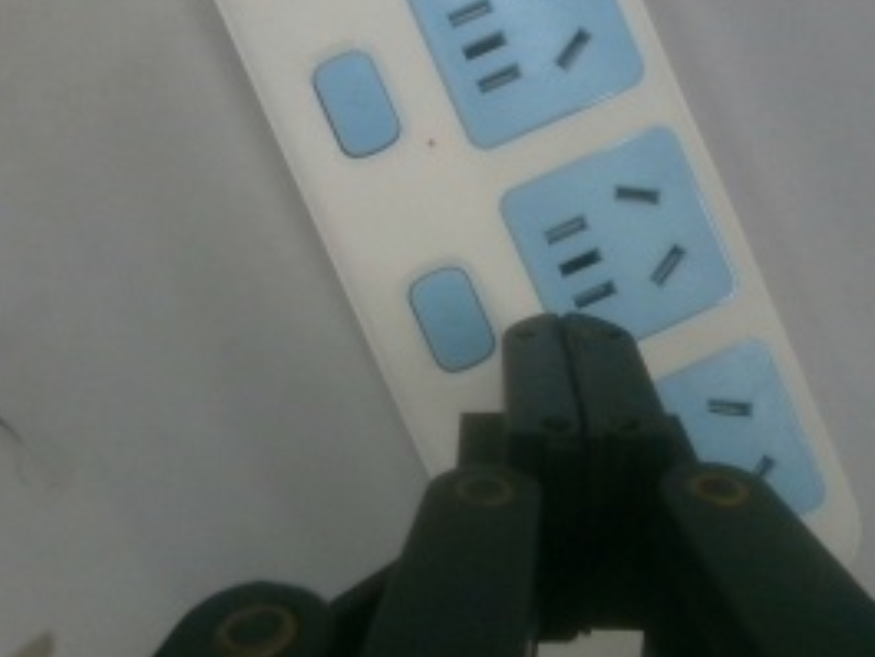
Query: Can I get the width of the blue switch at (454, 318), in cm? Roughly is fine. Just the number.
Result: 1
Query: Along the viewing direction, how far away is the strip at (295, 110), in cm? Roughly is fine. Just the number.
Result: 13
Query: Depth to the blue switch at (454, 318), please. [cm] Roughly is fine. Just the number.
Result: 13
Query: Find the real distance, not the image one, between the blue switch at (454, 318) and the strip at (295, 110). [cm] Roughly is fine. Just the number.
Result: 5
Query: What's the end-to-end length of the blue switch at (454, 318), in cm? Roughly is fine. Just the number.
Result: 2
